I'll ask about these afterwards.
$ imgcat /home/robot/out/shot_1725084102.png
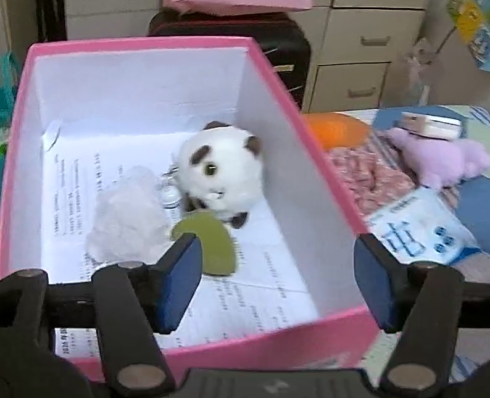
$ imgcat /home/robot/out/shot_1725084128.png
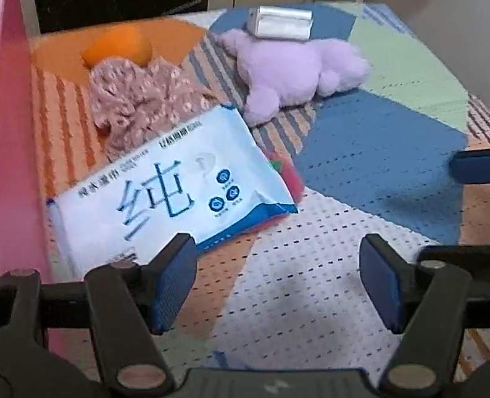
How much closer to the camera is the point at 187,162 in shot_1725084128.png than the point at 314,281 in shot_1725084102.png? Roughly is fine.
10 centimetres
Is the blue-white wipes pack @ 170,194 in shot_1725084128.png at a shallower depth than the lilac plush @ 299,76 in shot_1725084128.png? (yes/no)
yes
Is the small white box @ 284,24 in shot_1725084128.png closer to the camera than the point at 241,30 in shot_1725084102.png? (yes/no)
yes
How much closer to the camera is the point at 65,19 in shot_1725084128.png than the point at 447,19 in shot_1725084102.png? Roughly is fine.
41 centimetres
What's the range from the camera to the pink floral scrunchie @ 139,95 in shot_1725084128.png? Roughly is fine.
29 centimetres
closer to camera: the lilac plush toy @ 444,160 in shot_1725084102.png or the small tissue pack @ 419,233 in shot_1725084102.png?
the small tissue pack
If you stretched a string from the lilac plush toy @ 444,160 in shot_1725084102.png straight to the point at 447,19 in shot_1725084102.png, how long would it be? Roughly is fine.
98 centimetres
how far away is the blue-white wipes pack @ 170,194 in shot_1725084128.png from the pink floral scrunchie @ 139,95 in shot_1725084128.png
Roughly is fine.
9 centimetres
